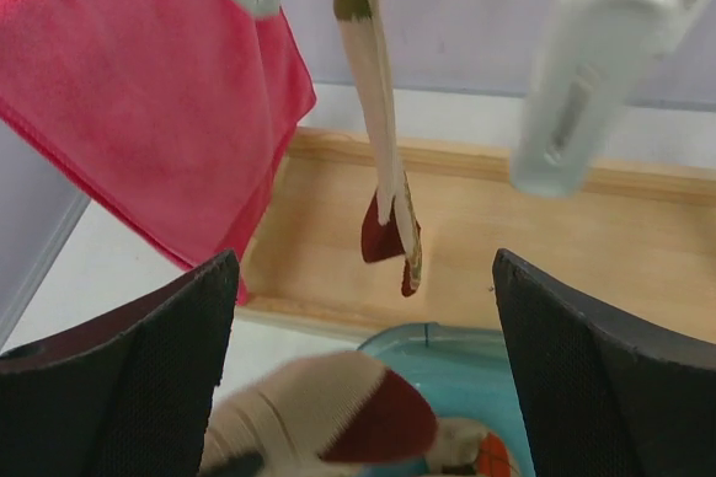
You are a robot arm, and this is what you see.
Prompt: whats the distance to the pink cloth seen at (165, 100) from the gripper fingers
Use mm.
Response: 272

